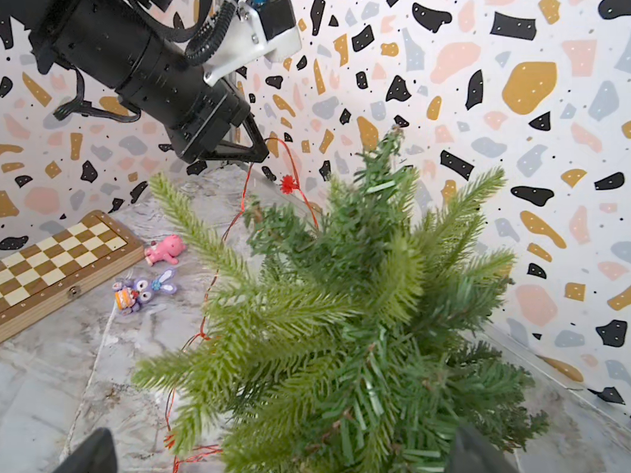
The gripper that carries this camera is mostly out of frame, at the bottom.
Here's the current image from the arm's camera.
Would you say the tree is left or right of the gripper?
Right
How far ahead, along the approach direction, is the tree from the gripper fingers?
~0.093 meters
